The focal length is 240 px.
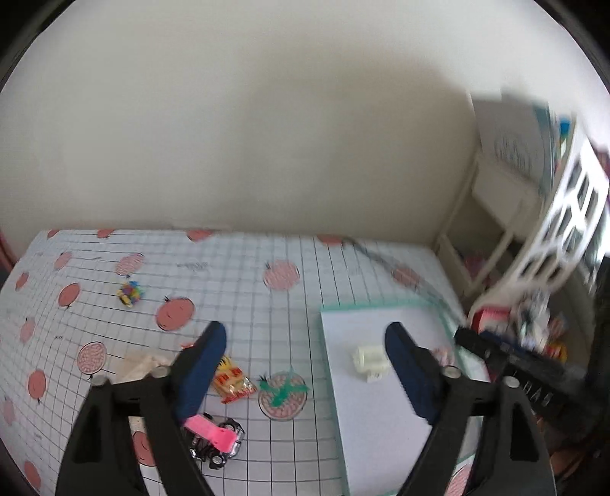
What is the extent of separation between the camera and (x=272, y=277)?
0.424 metres

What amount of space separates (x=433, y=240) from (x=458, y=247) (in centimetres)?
8.8

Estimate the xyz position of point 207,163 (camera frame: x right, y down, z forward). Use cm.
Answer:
(-21.3, -21.8, 45.3)

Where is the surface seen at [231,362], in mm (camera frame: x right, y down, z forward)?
(-103, 142, 302)

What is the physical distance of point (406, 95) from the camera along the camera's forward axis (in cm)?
34.8

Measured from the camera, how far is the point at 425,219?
56.8 cm

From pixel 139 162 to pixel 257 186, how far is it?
0.311 metres

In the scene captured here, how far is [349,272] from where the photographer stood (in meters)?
0.456

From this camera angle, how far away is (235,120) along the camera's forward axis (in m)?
0.393

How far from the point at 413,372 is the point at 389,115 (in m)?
0.479

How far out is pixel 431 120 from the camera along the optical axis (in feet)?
1.248

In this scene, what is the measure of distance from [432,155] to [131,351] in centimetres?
70.7

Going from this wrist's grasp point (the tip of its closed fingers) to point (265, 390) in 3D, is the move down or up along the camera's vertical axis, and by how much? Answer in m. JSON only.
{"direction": "down", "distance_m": 0.140}

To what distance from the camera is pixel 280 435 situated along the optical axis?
24.0 cm

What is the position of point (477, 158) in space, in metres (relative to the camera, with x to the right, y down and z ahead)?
(0.431, -0.257, 0.422)

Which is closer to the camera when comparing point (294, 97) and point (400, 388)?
point (400, 388)

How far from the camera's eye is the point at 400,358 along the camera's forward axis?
8.6 centimetres

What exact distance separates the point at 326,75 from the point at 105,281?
59.6cm

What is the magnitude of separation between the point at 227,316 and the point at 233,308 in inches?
0.70

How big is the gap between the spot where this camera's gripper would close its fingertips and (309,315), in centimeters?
25.3

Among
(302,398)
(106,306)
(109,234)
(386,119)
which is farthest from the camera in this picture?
(109,234)

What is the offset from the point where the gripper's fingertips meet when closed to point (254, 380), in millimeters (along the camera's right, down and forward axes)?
(-69, 128, 161)

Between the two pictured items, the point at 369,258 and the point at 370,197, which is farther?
the point at 370,197

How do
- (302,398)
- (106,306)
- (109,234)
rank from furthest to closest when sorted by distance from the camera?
(109,234) → (106,306) → (302,398)

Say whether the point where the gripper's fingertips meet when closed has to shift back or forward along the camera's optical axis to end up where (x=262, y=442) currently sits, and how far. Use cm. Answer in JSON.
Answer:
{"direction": "forward", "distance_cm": 9.9}

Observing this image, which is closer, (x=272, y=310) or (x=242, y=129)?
(x=272, y=310)

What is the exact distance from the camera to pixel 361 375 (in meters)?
0.309
